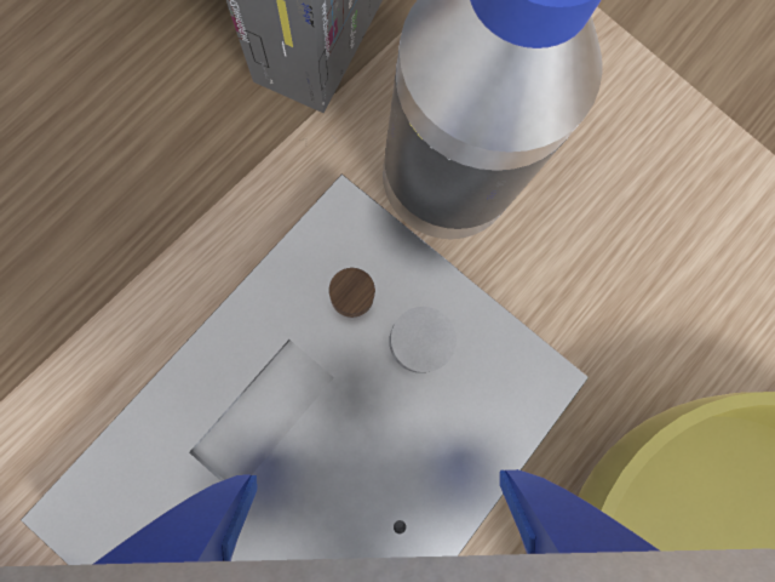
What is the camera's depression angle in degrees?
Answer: Roughly 79 degrees.
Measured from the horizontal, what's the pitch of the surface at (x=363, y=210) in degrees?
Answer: Roughly 0 degrees.
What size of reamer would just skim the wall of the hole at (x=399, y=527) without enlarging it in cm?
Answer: Roughly 0.5 cm.
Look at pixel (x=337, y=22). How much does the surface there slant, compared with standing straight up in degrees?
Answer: Roughly 0 degrees.
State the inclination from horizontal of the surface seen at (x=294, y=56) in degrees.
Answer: Roughly 90 degrees.
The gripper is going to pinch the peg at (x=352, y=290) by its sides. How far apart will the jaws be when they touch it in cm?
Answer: Roughly 1.7 cm.
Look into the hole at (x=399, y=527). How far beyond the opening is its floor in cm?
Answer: Roughly 0.7 cm.
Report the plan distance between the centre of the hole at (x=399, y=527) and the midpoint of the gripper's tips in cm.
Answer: Roughly 2.4 cm.
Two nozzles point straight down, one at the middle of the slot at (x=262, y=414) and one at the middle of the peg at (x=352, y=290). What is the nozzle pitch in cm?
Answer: Roughly 5.4 cm.
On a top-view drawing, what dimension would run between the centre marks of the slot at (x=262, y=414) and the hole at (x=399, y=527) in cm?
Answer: Roughly 6.3 cm.
